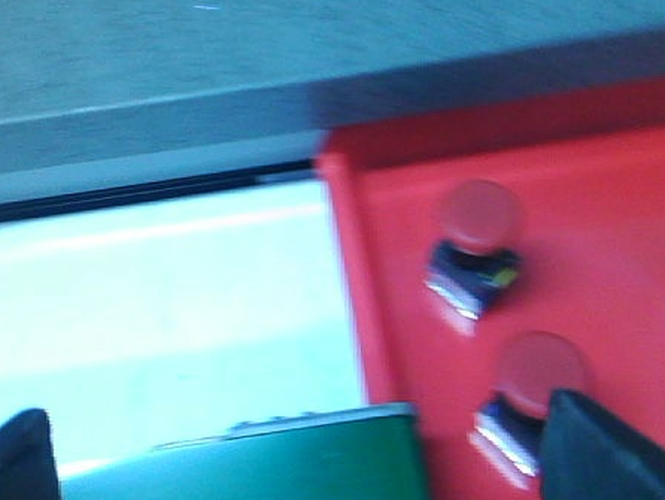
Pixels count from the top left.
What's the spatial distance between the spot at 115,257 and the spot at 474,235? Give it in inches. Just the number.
8.4

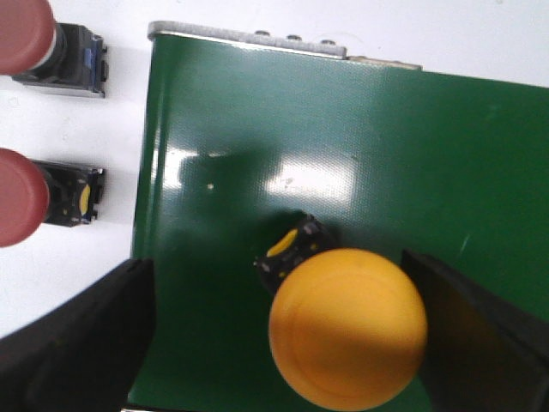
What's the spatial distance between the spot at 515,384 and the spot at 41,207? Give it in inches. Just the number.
6.4

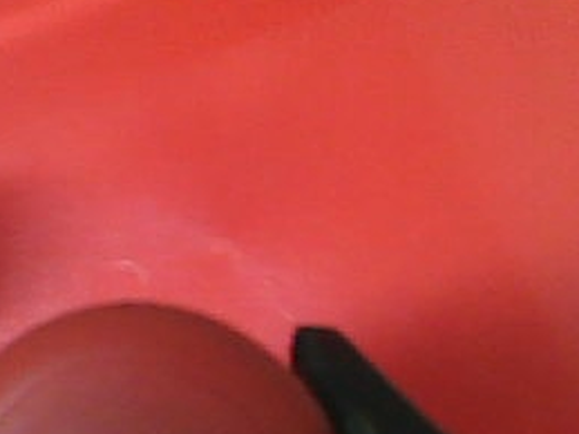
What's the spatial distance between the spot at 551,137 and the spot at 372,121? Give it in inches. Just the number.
1.7

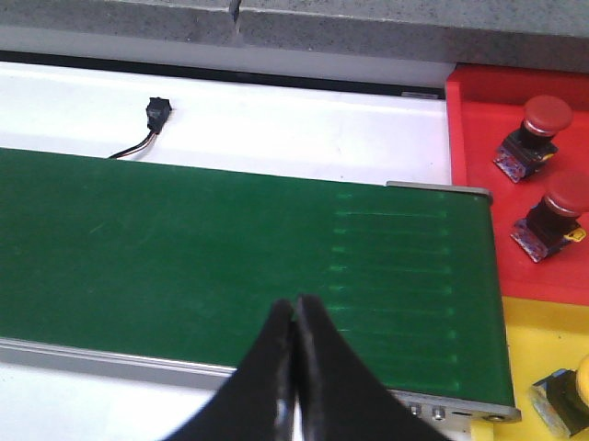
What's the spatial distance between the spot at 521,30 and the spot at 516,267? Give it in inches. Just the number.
8.1

